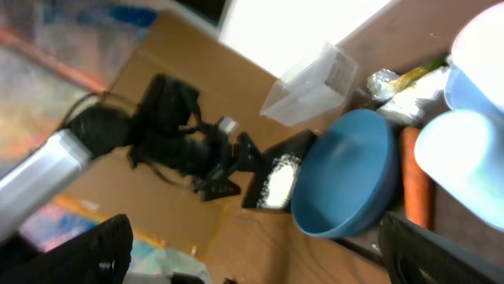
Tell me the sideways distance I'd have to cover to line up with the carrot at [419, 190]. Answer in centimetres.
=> Roughly 18 centimetres to the right for the carrot at [419, 190].
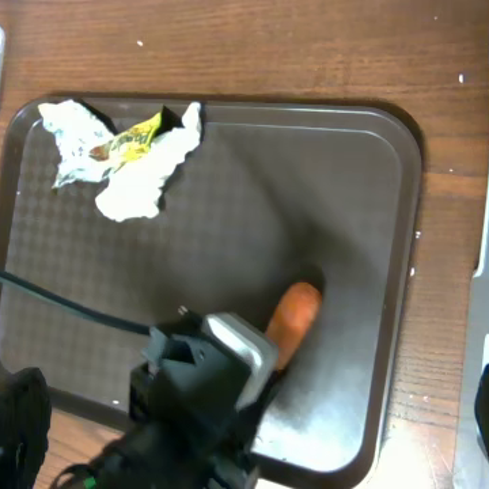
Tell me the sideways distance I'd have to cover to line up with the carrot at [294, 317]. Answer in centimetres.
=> Roughly 3 centimetres to the right for the carrot at [294, 317].
